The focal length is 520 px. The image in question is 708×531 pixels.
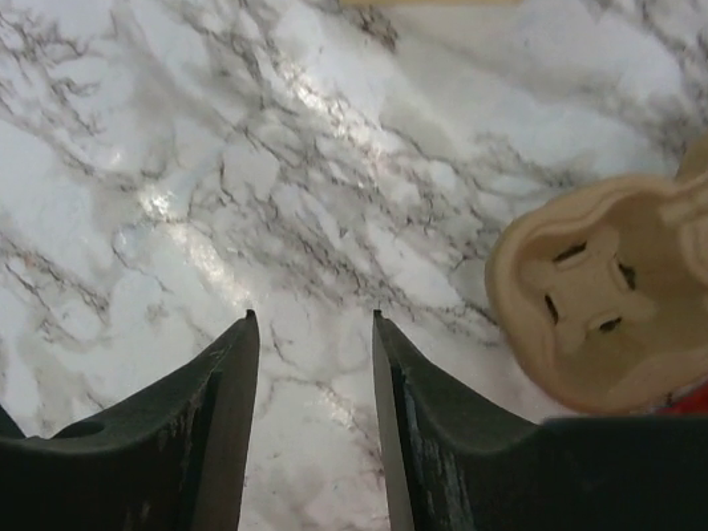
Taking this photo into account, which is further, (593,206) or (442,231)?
(442,231)

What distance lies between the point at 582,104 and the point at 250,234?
223mm

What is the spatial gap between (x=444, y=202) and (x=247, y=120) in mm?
140

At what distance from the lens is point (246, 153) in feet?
1.13

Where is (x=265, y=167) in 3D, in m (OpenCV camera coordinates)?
(-0.059, -0.064, 0.342)

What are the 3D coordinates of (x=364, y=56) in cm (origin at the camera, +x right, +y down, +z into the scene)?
(0.7, -13.3, 33.1)

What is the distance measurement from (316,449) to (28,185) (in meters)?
0.28

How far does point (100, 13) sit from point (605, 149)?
34.5 cm

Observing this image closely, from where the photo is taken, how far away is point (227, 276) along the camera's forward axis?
34.9 centimetres

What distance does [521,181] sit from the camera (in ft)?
1.06

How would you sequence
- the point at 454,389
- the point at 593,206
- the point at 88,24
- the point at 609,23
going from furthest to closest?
the point at 88,24 > the point at 609,23 > the point at 593,206 > the point at 454,389

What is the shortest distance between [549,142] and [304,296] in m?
0.18

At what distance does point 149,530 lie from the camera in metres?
0.06

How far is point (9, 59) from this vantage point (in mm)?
360

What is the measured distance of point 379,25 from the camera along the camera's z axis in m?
0.33

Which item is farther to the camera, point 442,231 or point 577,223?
point 442,231

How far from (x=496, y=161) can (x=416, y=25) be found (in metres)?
0.10

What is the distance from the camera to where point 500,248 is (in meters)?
0.26

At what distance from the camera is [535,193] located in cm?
32.3

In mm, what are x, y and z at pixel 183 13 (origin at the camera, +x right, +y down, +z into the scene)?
(-114, -169, 344)

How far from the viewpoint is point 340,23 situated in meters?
0.33

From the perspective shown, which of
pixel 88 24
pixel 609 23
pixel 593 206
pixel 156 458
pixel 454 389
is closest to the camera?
pixel 156 458

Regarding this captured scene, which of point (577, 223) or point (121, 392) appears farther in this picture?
point (121, 392)
